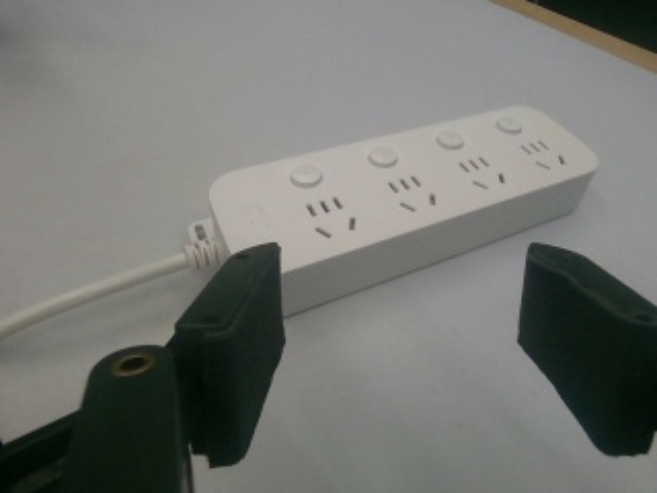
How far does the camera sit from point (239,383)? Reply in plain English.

Relative to the camera, point (239,383) sits at a depth of 7.1 centimetres.

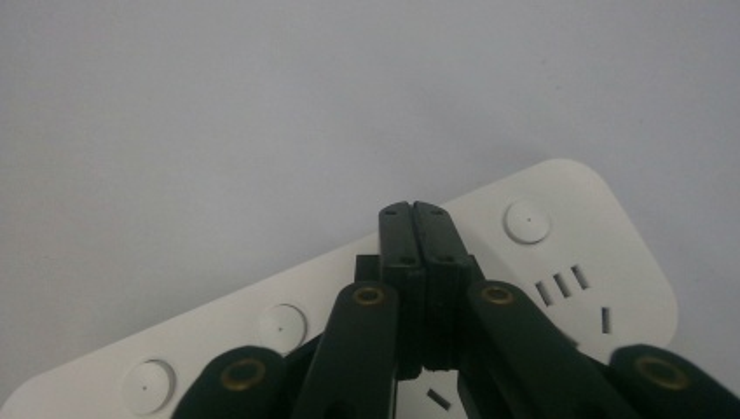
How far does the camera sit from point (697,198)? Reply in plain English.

Relative to the camera, point (697,198) sits at a depth of 15.6 centimetres.

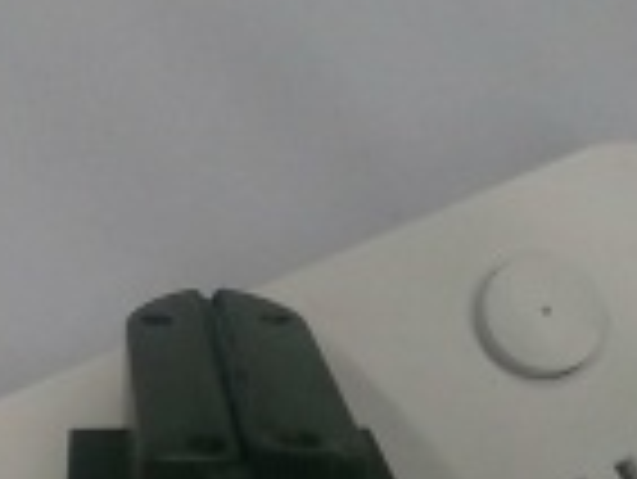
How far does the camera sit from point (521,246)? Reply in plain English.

Relative to the camera, point (521,246) sits at a depth of 12.4 centimetres.

